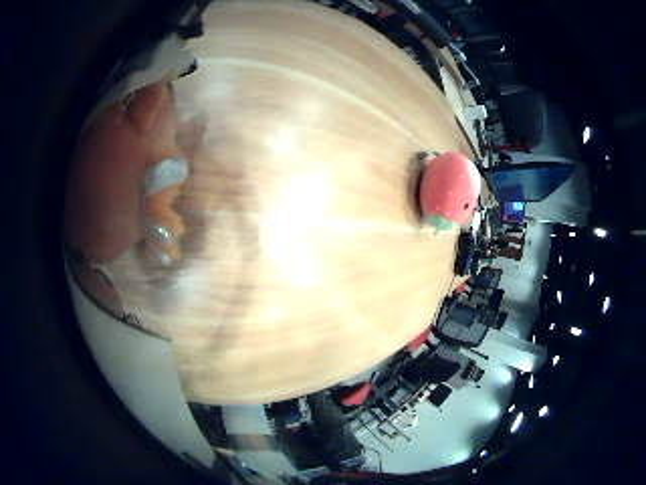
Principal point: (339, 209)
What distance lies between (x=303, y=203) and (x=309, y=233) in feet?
0.102

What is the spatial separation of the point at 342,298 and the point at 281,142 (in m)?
0.190

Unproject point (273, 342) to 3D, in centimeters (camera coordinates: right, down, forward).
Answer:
(-7.6, 14.3, 14.1)

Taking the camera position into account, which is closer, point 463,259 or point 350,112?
point 350,112

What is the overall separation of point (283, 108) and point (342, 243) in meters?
0.158

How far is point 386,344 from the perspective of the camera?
0.862ft

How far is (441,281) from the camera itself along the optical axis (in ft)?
1.181

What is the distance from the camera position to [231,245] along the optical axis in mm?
116

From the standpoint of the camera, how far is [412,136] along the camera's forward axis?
0.738 ft

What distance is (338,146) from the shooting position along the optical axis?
0.158 meters

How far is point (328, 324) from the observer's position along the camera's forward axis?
177 mm

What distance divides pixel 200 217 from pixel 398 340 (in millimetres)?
432

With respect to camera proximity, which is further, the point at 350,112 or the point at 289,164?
the point at 350,112

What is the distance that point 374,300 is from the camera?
216 millimetres

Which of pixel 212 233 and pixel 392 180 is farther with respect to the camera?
pixel 392 180

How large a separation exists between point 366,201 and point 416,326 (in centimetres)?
38.2

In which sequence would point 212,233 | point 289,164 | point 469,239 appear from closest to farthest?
point 212,233, point 289,164, point 469,239

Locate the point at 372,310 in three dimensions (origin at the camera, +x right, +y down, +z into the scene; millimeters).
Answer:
(55, 139, 216)

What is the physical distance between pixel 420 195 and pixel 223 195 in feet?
0.837

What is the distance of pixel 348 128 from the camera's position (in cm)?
16.1

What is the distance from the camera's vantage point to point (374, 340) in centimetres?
23.6

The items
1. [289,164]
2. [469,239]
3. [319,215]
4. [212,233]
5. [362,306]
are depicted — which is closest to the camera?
[212,233]

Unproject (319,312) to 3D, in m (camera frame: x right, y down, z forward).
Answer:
(-0.021, 0.110, 0.169)
